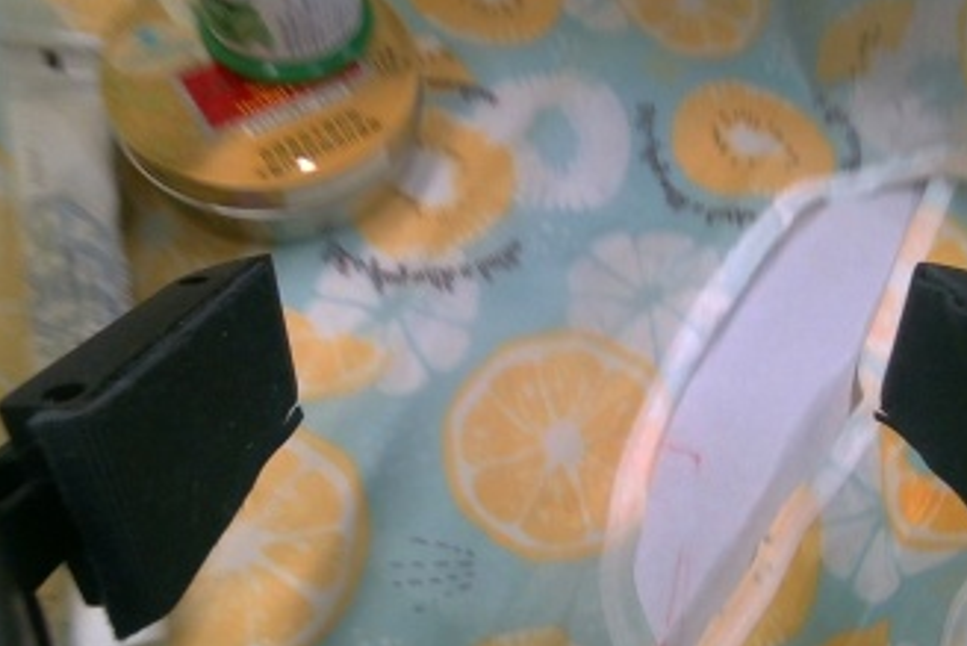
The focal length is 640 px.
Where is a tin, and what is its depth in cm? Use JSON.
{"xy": [275, 137], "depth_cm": 14.0}
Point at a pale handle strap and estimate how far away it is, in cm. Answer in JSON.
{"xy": [744, 479], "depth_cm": 14.8}
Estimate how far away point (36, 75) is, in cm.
14.3
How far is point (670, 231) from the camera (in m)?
0.170
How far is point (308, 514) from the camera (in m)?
0.132
